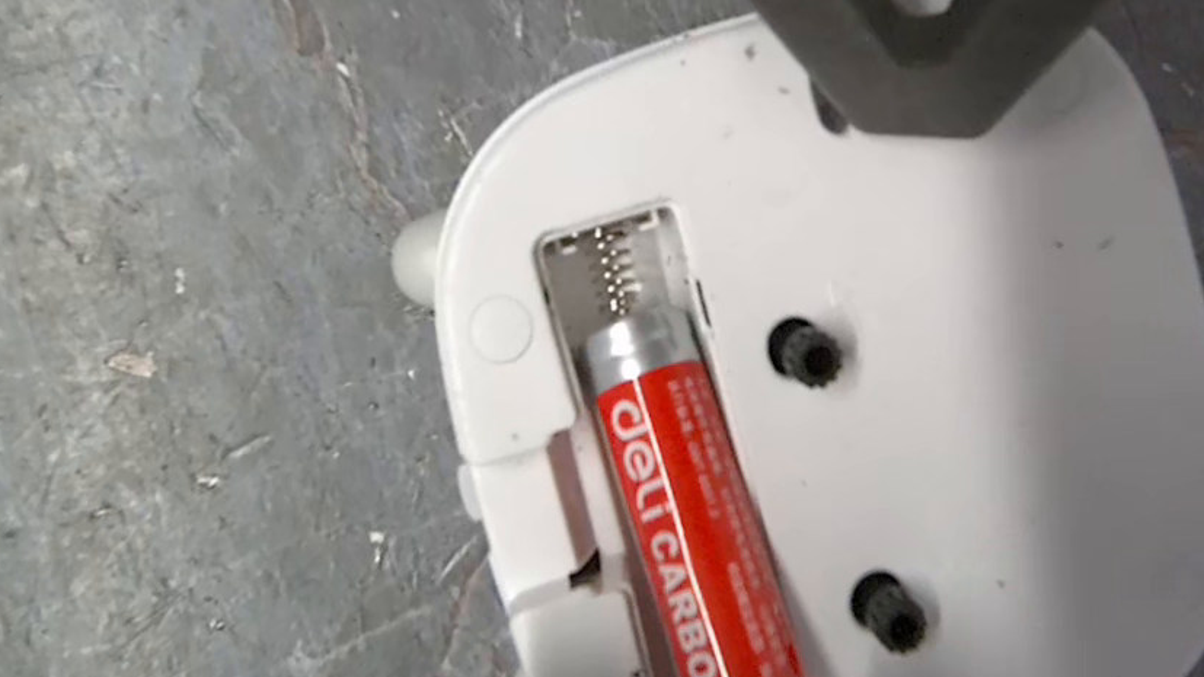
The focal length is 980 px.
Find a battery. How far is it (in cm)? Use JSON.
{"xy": [696, 526], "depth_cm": 10.6}
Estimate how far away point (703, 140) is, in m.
0.11
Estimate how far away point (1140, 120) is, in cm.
11.7
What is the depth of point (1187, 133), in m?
0.16
